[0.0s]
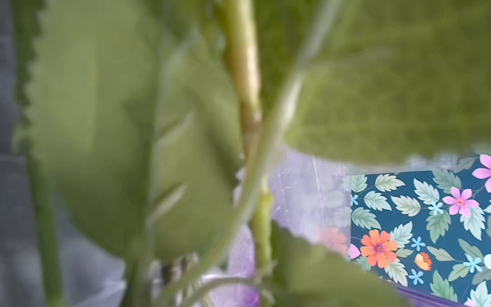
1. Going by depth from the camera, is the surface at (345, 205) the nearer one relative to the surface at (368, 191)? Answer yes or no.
Yes
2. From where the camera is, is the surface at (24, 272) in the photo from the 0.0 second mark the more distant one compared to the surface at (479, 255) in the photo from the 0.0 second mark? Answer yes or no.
No
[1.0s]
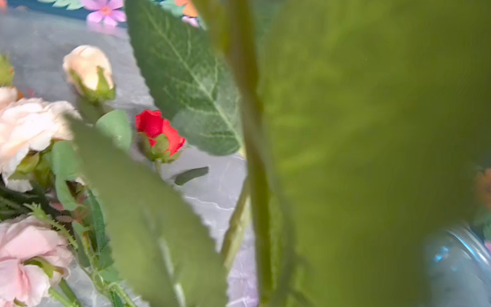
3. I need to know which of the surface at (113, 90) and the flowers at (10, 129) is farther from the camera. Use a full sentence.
Checking the surface at (113, 90) against the flowers at (10, 129), the farther from the camera turns out to be the surface at (113, 90).
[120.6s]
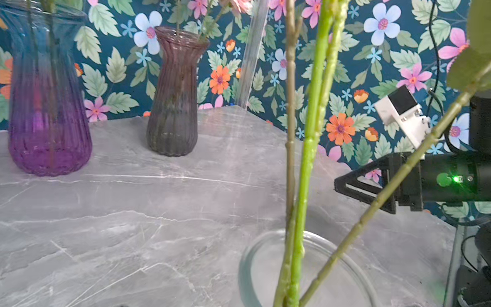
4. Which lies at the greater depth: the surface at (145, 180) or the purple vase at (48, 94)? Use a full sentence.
Of the surface at (145, 180) and the purple vase at (48, 94), the camera is farther from the surface at (145, 180).
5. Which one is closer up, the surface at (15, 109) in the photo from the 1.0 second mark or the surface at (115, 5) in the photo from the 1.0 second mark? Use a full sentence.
The surface at (15, 109) in the photo from the 1.0 second mark and the surface at (115, 5) in the photo from the 1.0 second mark differ in depth, and the closer of them is the surface at (15, 109) in the photo from the 1.0 second mark.
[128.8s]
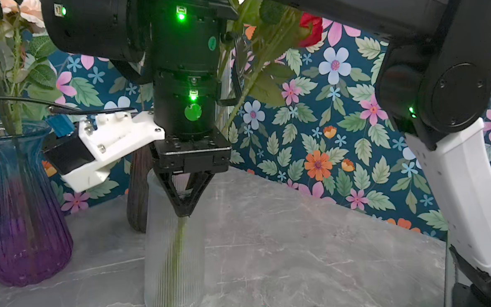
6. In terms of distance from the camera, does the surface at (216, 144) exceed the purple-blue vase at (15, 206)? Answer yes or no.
No
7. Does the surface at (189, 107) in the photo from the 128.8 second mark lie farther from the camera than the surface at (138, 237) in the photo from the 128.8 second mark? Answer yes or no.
No
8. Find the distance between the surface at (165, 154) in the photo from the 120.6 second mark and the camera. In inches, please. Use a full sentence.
The surface at (165, 154) in the photo from the 120.6 second mark sits 23 inches from the camera.
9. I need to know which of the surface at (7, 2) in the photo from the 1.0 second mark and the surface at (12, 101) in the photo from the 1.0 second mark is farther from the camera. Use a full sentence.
Ranking the surface at (7, 2) in the photo from the 1.0 second mark and the surface at (12, 101) in the photo from the 1.0 second mark by depth, the farther comes out as the surface at (7, 2) in the photo from the 1.0 second mark.
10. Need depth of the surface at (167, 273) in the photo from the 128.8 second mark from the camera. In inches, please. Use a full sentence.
The camera is separated from the surface at (167, 273) in the photo from the 128.8 second mark by 15 inches.
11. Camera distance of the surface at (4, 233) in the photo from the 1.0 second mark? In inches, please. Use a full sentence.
The distance between the lens and the surface at (4, 233) in the photo from the 1.0 second mark is 9 inches.
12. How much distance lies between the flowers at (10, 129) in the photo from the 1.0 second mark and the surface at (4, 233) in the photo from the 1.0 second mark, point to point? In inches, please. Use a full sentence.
The distance separating the flowers at (10, 129) in the photo from the 1.0 second mark and the surface at (4, 233) in the photo from the 1.0 second mark is roughly 3 inches.
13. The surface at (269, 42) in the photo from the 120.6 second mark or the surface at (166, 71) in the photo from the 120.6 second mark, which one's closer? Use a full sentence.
Of the surface at (166, 71) in the photo from the 120.6 second mark and the surface at (269, 42) in the photo from the 120.6 second mark, the one in front from the camera's view is the surface at (166, 71) in the photo from the 120.6 second mark.
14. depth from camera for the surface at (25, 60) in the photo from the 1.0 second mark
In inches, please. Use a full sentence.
The range from the camera to the surface at (25, 60) in the photo from the 1.0 second mark is 14 inches.
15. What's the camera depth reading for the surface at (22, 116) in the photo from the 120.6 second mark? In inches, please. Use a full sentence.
The z-distance from the camera to the surface at (22, 116) in the photo from the 120.6 second mark is 16 inches.
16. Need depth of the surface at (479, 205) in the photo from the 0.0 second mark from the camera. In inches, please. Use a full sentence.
In camera coordinates, the surface at (479, 205) in the photo from the 0.0 second mark has a depth of 24 inches.
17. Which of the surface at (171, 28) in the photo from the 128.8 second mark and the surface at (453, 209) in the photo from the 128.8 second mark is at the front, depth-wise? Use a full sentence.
Weighing the surface at (171, 28) in the photo from the 128.8 second mark against the surface at (453, 209) in the photo from the 128.8 second mark for camera distance, the nearer is the surface at (171, 28) in the photo from the 128.8 second mark.
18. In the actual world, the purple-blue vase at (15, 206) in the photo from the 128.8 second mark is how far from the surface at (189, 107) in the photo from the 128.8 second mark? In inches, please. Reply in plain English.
Straight-line distance, the purple-blue vase at (15, 206) in the photo from the 128.8 second mark to the surface at (189, 107) in the photo from the 128.8 second mark: 14 inches.
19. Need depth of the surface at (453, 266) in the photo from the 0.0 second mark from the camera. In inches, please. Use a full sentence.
From the lens, the surface at (453, 266) in the photo from the 0.0 second mark is about 24 inches away.
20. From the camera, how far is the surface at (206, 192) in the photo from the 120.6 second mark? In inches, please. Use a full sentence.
As far as I can tell, the surface at (206, 192) in the photo from the 120.6 second mark is 20 inches from the camera.
